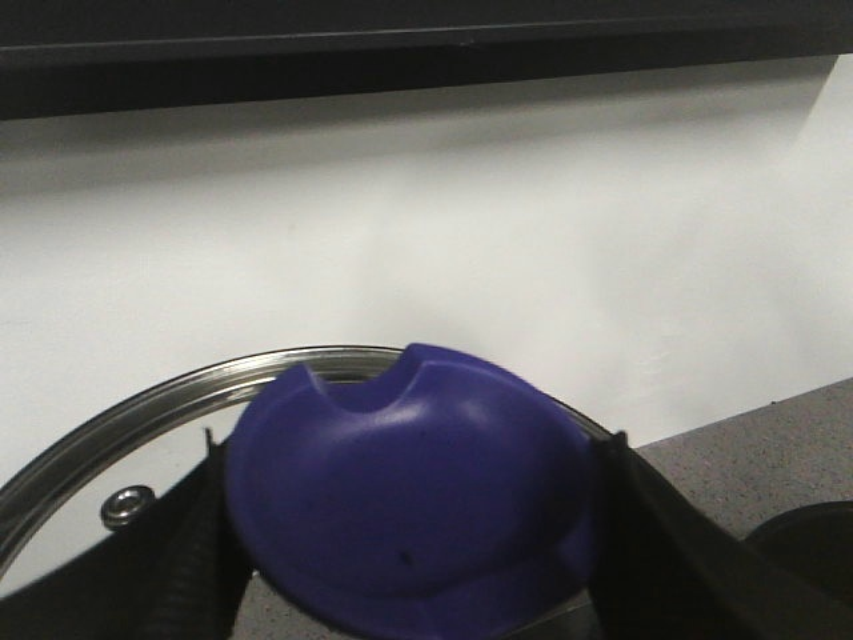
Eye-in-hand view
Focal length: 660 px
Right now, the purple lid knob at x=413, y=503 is 0.6 in from the gripper tips.
